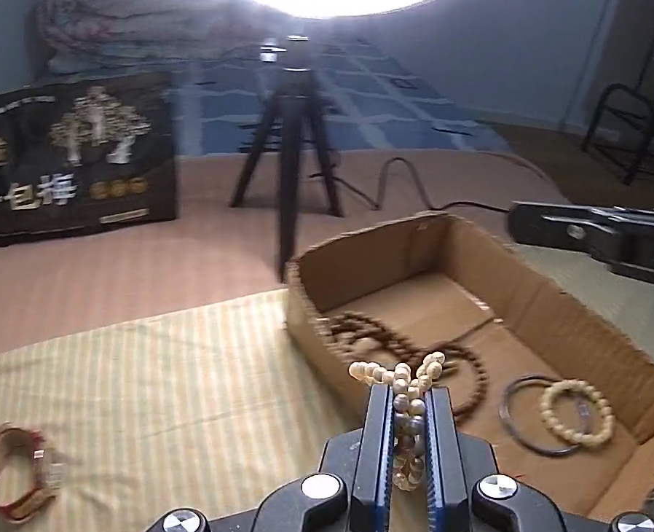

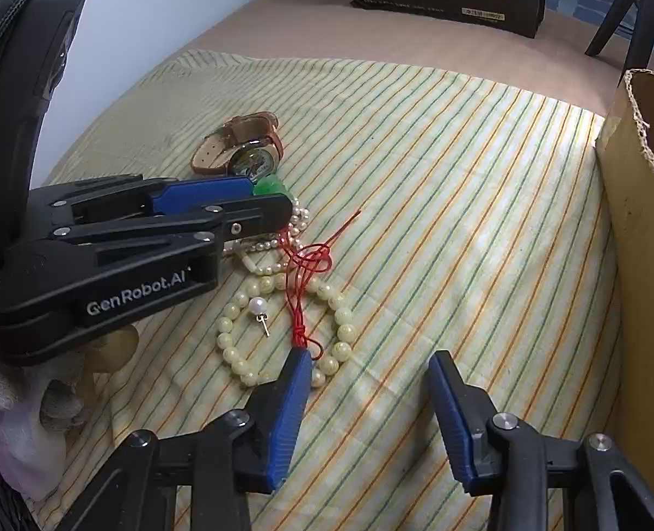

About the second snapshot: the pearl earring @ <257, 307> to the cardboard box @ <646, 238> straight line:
165 mm
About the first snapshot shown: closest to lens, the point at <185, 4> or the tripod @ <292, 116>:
The tripod @ <292, 116>
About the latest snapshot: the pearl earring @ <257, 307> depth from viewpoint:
150 mm
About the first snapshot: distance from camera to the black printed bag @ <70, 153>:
369 mm
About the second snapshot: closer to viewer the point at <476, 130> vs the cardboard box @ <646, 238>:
The cardboard box @ <646, 238>
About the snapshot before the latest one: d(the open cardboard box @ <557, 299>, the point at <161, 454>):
303 mm
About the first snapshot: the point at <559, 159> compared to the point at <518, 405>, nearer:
The point at <518, 405>
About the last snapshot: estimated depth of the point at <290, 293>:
153 mm
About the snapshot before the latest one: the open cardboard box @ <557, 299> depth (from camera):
313 mm
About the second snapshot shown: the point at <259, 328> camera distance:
150 mm
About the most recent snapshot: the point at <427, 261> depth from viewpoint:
144 mm
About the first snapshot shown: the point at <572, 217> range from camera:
157 mm
